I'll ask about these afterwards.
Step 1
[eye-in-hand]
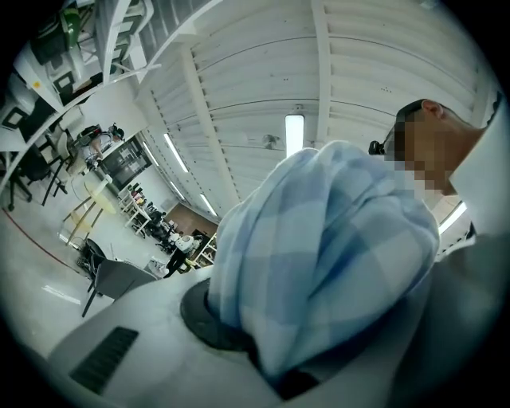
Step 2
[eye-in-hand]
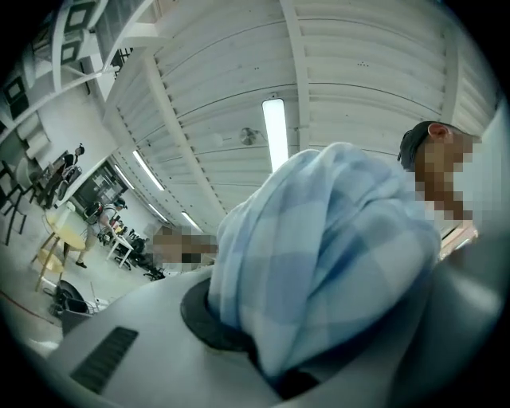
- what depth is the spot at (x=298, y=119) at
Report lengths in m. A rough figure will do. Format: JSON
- {"value_m": 1.2}
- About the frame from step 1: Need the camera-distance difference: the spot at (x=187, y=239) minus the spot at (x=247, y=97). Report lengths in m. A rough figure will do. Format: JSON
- {"value_m": 1.3}
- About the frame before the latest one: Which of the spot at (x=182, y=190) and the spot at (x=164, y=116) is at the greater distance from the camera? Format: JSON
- {"value": "spot at (x=182, y=190)"}
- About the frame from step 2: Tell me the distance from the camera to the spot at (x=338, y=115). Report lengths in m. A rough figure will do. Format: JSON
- {"value_m": 1.0}
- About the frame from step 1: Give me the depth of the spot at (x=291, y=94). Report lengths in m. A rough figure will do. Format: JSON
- {"value_m": 1.2}
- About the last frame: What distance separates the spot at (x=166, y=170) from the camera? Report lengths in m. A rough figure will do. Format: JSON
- {"value_m": 2.9}
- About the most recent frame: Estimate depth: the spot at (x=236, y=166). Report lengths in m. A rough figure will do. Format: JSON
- {"value_m": 2.1}
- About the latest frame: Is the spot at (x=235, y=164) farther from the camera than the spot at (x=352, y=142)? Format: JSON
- {"value": true}
